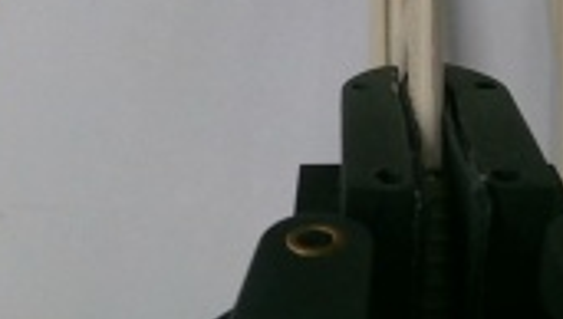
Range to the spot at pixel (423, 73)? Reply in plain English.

In this image, the depth of the spot at pixel (423, 73) is roughly 4.2 in.

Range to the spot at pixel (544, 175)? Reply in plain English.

In this image, the depth of the spot at pixel (544, 175) is roughly 3.1 in.

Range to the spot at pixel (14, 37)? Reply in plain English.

In this image, the depth of the spot at pixel (14, 37) is roughly 15.2 in.

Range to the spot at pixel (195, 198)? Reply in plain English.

In this image, the depth of the spot at pixel (195, 198) is roughly 10.0 in.

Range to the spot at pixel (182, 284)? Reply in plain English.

In this image, the depth of the spot at pixel (182, 284) is roughly 9.7 in.

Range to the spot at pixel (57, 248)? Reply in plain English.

In this image, the depth of the spot at pixel (57, 248) is roughly 11.9 in.

